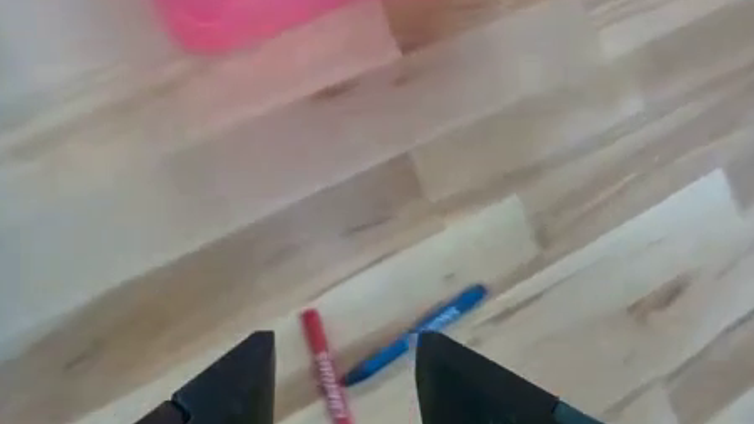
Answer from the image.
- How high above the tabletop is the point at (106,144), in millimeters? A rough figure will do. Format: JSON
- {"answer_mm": 0}
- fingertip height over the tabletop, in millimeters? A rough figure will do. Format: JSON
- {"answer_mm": 144}
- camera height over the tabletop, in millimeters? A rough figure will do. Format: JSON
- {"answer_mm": 247}
